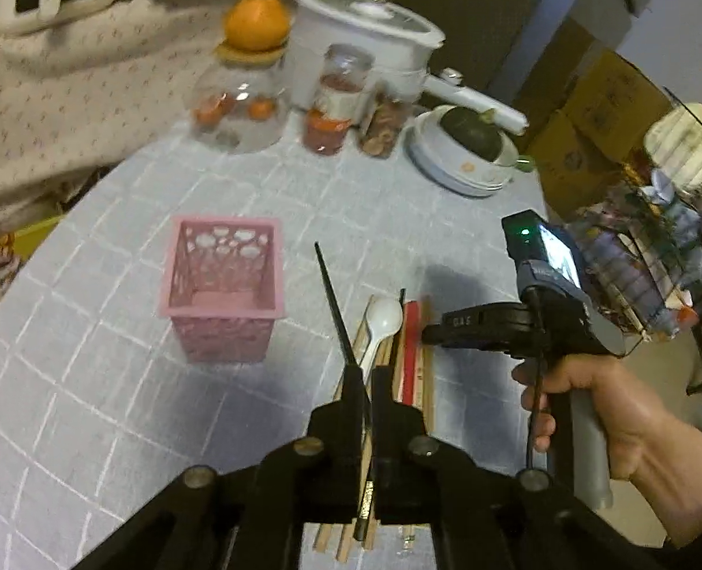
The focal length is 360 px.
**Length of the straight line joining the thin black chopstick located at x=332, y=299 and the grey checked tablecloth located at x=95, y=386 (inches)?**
9.3in

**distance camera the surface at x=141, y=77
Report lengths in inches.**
17.6in

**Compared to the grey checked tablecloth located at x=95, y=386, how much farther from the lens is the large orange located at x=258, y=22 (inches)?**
2.9in

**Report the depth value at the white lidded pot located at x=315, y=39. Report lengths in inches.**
15.7in

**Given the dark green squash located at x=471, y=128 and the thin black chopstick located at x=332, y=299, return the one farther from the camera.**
the dark green squash

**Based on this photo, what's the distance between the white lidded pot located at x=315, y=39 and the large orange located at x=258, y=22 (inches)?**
4.8in

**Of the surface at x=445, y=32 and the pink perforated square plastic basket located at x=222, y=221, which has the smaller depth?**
the pink perforated square plastic basket located at x=222, y=221

